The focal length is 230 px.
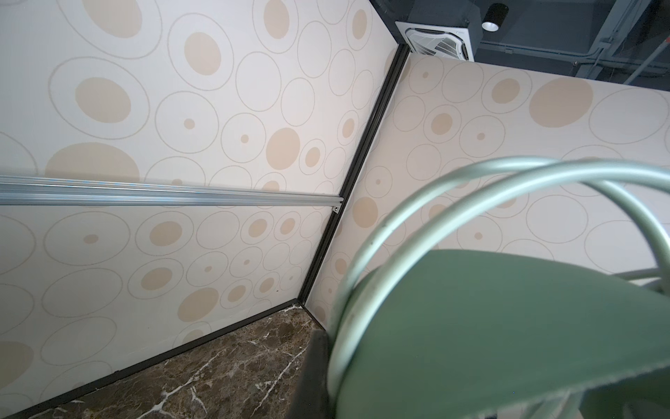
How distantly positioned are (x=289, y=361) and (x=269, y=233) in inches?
14.37

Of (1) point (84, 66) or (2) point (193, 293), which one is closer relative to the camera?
(1) point (84, 66)

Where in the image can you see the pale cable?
(434, 202)

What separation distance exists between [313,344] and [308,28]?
589 mm

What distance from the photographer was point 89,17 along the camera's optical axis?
29.5 cm

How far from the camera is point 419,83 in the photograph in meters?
0.729

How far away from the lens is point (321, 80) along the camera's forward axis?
589mm

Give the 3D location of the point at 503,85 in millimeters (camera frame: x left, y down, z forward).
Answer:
(-438, -298, 599)

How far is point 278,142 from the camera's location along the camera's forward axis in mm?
583

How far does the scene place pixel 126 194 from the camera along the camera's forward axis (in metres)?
0.383

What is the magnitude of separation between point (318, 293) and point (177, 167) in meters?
0.702

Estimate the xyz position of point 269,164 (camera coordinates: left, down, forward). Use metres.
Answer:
(0.158, -0.106, 0.595)

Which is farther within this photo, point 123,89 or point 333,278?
point 333,278

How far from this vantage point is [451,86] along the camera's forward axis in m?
0.674

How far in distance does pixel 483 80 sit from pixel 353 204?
511 millimetres

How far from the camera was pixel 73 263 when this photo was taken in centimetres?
40.2

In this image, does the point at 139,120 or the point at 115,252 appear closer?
the point at 139,120

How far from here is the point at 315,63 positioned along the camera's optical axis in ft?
1.820
